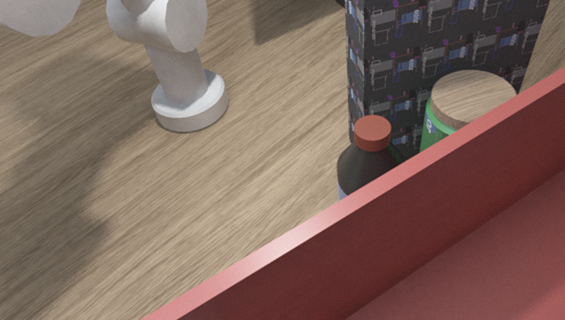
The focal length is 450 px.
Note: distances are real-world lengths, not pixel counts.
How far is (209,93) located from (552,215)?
44.4 centimetres

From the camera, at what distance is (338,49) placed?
2.344 ft

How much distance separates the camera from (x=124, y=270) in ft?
1.618

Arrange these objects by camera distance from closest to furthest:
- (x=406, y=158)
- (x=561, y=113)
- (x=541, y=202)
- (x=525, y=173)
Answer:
(x=561, y=113), (x=525, y=173), (x=541, y=202), (x=406, y=158)

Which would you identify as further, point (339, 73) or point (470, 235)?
point (339, 73)

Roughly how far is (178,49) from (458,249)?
384 mm

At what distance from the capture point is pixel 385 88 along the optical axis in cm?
45.2

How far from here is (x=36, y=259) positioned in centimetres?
51.9

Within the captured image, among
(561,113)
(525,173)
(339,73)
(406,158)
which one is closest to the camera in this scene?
(561,113)

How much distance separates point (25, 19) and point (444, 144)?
12.53 inches

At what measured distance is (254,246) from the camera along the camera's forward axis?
1.613 ft

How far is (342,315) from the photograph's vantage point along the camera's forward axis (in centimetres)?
41.2

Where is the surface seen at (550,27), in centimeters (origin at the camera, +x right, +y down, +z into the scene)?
(40.8, -20.3, 68.0)

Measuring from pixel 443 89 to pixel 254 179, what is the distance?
0.249 m

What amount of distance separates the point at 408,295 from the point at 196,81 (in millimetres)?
377

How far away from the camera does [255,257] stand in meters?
0.288

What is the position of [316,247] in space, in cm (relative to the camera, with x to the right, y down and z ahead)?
(2.3, 5.9, 30.5)

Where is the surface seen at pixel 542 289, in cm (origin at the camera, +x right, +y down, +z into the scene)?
(24.2, 12.1, 41.6)

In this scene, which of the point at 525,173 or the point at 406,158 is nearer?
the point at 525,173

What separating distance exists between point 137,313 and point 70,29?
64.7 cm

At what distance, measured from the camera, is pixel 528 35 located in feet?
1.447

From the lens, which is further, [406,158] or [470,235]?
[406,158]

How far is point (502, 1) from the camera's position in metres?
0.405
